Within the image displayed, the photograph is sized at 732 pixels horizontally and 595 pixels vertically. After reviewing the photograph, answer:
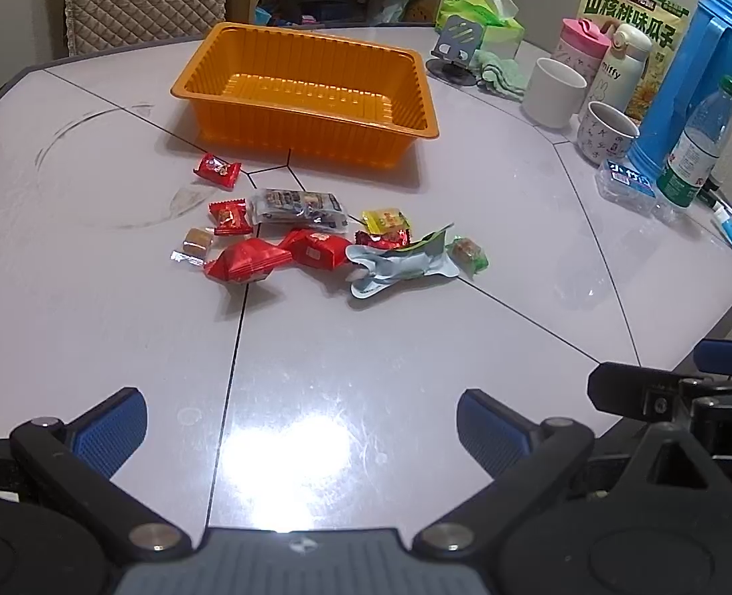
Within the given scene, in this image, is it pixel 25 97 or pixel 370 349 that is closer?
pixel 370 349

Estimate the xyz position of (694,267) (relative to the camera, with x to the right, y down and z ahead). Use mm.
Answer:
(458, -34, 581)

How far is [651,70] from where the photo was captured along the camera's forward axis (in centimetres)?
73.1

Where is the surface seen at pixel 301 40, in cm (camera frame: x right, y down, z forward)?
(-7.7, -33.5, 58.9)

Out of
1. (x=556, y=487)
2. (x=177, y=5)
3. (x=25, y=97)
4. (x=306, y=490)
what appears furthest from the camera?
(x=177, y=5)

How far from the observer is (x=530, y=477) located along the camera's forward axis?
0.078 metres

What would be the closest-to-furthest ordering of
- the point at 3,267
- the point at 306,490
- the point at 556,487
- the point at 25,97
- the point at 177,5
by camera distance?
the point at 556,487, the point at 306,490, the point at 3,267, the point at 25,97, the point at 177,5

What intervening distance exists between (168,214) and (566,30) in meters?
0.680

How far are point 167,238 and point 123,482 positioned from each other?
0.730ft

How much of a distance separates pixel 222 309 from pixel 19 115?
0.403 m

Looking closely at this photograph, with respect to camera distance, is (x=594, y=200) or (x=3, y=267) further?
(x=594, y=200)

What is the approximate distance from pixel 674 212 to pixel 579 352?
33.7cm

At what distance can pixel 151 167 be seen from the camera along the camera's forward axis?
46.9 cm

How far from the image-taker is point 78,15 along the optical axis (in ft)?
3.101

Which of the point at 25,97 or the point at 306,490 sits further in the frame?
the point at 25,97

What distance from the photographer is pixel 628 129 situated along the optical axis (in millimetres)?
651

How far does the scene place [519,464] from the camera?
0.082 metres

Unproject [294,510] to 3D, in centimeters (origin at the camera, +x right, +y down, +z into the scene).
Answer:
(-4.4, 14.0, 30.6)

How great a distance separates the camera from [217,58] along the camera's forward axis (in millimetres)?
554

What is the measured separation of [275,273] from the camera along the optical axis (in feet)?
1.383

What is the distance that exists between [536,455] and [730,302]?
2.195 feet

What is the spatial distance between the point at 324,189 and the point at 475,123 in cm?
28.3

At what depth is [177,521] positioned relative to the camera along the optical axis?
28.1 centimetres
